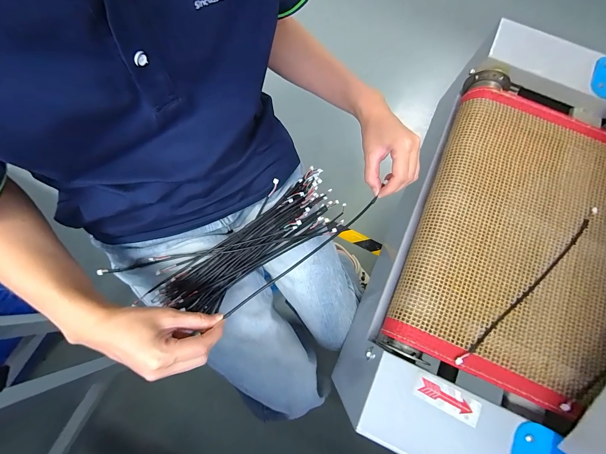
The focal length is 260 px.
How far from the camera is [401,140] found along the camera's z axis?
30.1 centimetres

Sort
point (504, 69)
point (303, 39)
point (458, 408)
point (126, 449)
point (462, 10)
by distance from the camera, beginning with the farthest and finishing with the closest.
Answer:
point (462, 10) → point (126, 449) → point (504, 69) → point (303, 39) → point (458, 408)

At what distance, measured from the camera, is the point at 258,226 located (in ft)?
1.30

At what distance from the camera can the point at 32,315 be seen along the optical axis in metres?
0.70

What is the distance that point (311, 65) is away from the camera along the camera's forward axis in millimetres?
343

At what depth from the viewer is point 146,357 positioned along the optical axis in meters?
0.23

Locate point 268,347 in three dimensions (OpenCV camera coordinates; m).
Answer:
(-0.052, 0.184, 0.403)

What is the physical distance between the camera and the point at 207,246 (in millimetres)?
396

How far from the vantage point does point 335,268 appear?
1.518 feet

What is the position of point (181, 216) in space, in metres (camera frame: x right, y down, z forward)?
(-0.155, -0.014, 0.338)

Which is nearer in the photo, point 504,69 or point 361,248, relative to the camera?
point 504,69

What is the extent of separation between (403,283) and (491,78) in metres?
0.35

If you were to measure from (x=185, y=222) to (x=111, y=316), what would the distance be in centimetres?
14.1

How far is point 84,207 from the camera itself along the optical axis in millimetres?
314

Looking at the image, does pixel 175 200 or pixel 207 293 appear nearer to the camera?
pixel 175 200

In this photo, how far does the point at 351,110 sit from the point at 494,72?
256mm

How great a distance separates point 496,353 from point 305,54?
0.43 m

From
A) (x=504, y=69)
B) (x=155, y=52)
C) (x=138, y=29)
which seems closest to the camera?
(x=138, y=29)

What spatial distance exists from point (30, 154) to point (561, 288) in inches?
21.85

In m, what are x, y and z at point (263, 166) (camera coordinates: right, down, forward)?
(-0.058, -0.089, 0.387)

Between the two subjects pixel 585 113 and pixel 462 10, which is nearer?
pixel 585 113

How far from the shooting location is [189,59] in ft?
0.78

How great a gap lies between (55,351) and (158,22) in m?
1.01
